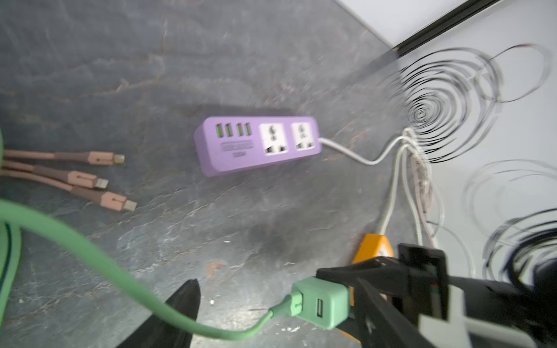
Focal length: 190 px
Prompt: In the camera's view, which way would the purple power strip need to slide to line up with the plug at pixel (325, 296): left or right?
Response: right

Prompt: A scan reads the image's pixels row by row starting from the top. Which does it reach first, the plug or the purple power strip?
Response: the purple power strip

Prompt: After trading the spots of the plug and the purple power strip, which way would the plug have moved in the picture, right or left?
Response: left

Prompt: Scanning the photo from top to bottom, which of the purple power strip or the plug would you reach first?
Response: the purple power strip

